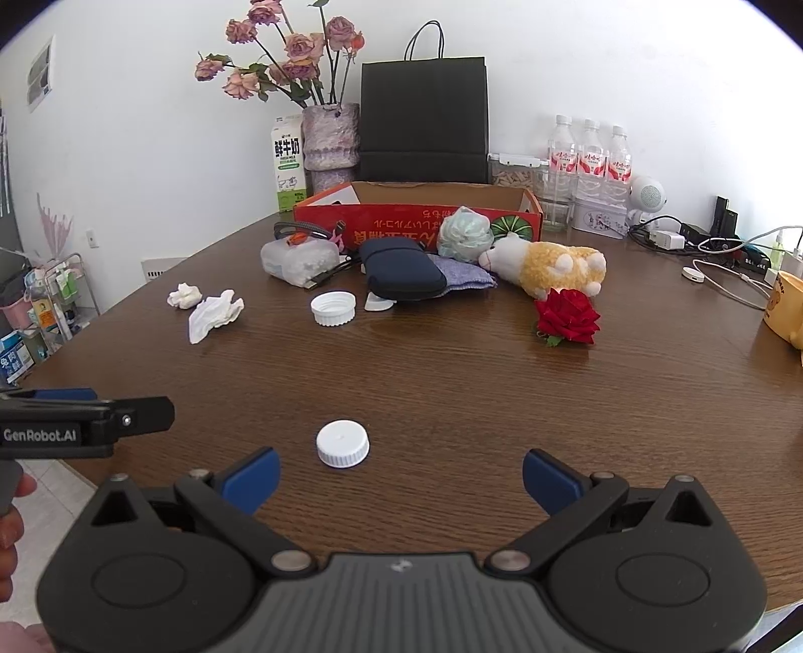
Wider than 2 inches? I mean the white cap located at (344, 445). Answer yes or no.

No

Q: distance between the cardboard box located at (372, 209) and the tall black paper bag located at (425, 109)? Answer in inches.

13 inches

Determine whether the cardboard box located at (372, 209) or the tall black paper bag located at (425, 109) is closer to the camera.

The cardboard box

